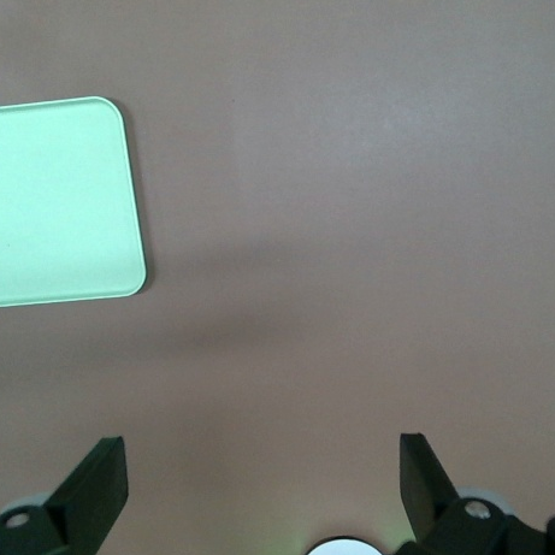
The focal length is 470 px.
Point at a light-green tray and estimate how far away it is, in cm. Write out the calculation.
Position in the image: (22, 216)
Edges: (10, 106), (27, 304)
Span in pixels = √((27 - 10)² + (304 - 106)²) = 199 px
True span ≈ 26.9 cm
Distance from the camera = focal length · true span / span in pixels = 470 · 26.9 / 199 = 63.5 cm
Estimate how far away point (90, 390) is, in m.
0.685
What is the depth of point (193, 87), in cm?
59.7
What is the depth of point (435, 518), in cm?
11.4
